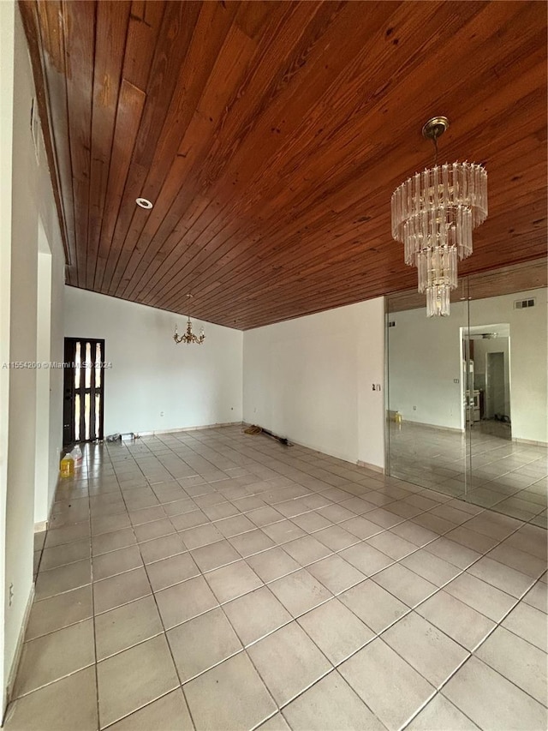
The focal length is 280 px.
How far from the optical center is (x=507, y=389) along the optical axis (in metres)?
3.55

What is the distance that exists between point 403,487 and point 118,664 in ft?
11.0

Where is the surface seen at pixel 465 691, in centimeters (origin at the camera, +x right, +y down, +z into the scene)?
(89, 151, 132)

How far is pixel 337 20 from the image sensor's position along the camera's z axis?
110 centimetres

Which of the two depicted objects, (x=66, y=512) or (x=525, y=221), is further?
(x=66, y=512)

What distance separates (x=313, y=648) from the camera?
1.52 m

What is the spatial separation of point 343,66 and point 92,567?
343cm

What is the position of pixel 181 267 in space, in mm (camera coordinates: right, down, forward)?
(-1251, -1326, 3861)

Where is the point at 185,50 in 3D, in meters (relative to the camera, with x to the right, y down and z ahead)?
(-0.39, -1.37, 1.24)

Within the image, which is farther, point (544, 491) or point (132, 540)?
point (544, 491)

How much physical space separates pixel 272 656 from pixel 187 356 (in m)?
6.30

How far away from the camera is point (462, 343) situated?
3.86 m

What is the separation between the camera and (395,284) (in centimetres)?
379

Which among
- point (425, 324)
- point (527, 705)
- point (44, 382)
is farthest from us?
point (425, 324)

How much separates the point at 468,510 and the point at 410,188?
3249 mm

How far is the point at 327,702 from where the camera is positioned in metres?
1.27

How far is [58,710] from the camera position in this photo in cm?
122

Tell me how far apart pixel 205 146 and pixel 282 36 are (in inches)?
29.9

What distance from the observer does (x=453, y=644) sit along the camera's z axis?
155 cm

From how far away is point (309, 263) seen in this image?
3.32 metres

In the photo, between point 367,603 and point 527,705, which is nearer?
point 527,705

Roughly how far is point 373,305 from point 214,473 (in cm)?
347

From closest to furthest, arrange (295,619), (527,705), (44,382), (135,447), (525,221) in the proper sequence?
(527,705) < (295,619) < (525,221) < (44,382) < (135,447)
